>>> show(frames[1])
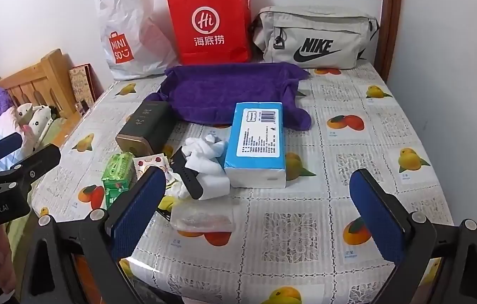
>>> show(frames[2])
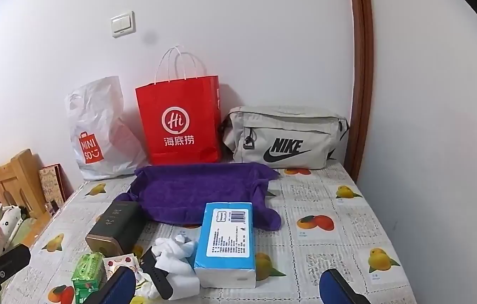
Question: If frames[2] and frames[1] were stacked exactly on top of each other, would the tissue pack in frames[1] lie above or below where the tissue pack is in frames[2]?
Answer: above

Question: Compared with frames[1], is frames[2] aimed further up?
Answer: yes

